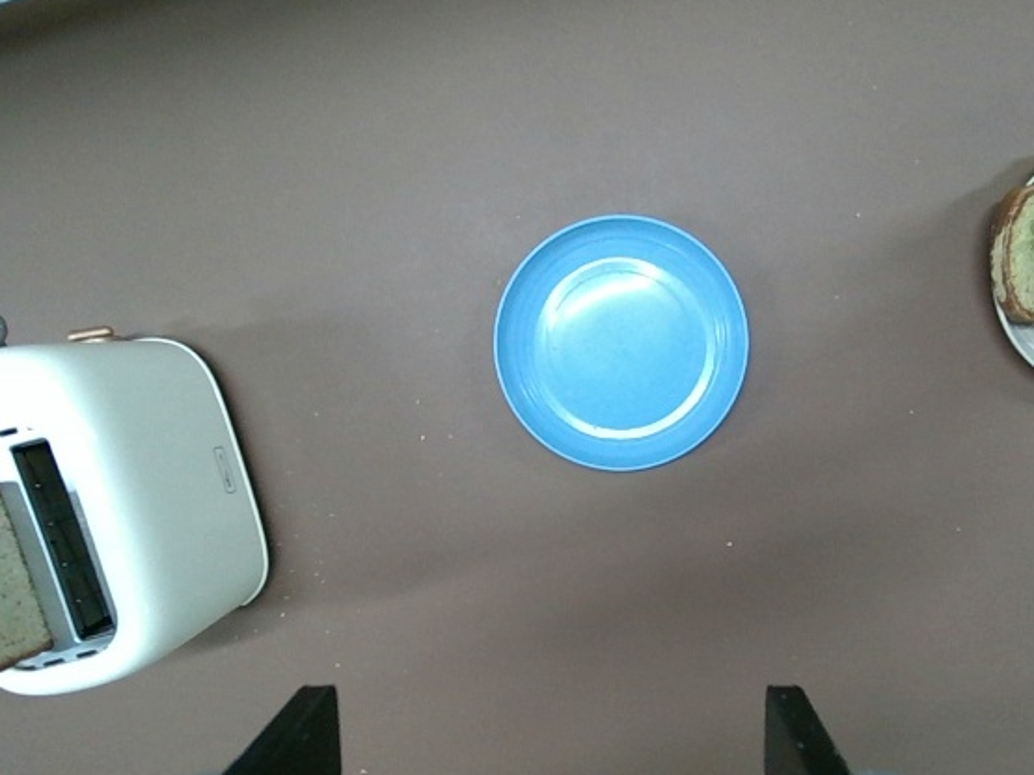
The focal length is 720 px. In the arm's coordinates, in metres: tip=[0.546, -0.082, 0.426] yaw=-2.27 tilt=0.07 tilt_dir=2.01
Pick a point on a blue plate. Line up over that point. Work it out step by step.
Blue plate: pixel (621, 321)
Where the gripper would land: (602, 425)
Gap right in the image ≈ 0.016 m
Gap up in the image ≈ 0.084 m
Image right, in the arm's axes = (cos(yaw), sin(yaw)) = (cos(-2.27), sin(-2.27)) = (-0.644, -0.765)
Image up, in the arm's axes = (-sin(yaw), cos(yaw)) = (0.765, -0.644)
Move = gap right × image right + gap up × image up = 0.016 × (-0.644, -0.765) + 0.084 × (0.765, -0.644) = (0.054, -0.066) m
Goal = tip + move = (0.546, -0.082) + (0.054, -0.066) = (0.600, -0.148) m
Distance to move = √(0.054² + (-0.066)²) = 0.085 m
Lined up before moving (within 0.02 m)? 0.085 ≥ 0.02, so no
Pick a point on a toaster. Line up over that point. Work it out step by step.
Toaster: pixel (123, 485)
Where the gripper would land: (602, 425)
Gap right in the image ≈ -0.300 m
Gap up in the image ≈ -0.011 m
Image right, in the arm's axes = (cos(yaw), sin(yaw)) = (cos(-2.27), sin(-2.27)) = (-0.644, -0.765)
Image up, in the arm's axes = (-sin(yaw), cos(yaw)) = (0.765, -0.644)
Move = gap right × image right + gap up × image up = -0.300 × (-0.644, -0.765) + (-0.011) × (0.765, -0.644) = (0.185, 0.237) m
Goal = tip + move = (0.546, -0.082) + (0.185, 0.237) = (0.731, 0.155) m
Distance to move = √(0.185² + 0.237²) = 0.301 m
Lined up before moving (within 0.02 m)? 0.301 ≥ 0.02, so no
